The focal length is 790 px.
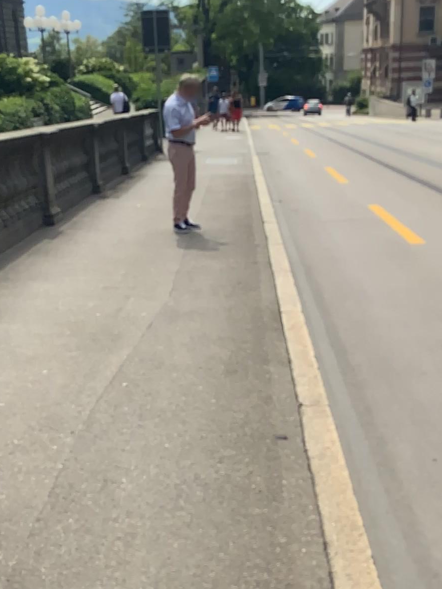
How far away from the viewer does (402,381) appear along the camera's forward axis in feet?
13.9

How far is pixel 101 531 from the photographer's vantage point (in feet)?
8.66

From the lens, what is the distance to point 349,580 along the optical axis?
94.4 inches

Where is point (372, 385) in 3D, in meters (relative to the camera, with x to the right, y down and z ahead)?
(0.81, 0.48, 4.23)

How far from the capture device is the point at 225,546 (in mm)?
2555

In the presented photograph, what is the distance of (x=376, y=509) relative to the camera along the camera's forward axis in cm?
297

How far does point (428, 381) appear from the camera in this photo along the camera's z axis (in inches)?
166

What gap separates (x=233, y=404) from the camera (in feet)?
12.3

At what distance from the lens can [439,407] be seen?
3.88 meters

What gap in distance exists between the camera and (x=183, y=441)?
3336mm

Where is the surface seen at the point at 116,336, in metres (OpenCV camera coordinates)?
(-0.63, 0.25, 4.73)
